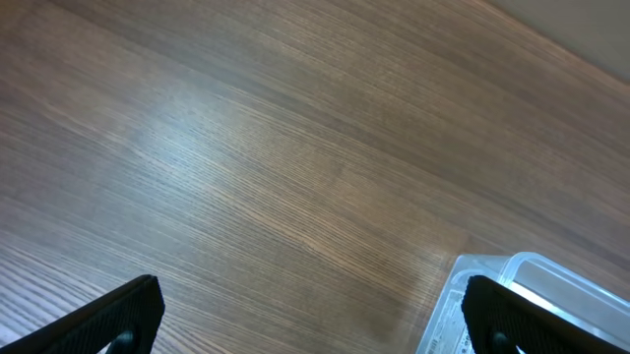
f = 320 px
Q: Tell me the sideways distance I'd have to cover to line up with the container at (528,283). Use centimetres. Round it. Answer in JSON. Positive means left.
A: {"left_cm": -24}
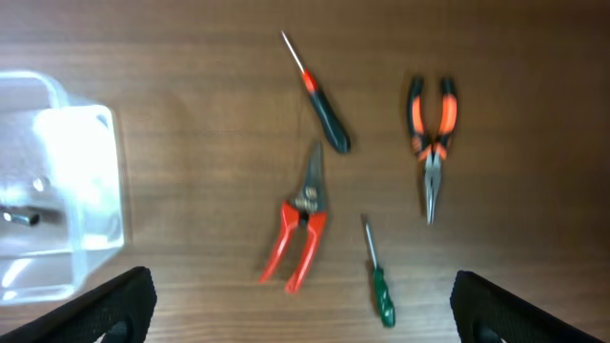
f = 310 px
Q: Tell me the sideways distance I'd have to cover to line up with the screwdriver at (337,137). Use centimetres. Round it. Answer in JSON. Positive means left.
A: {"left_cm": -4}
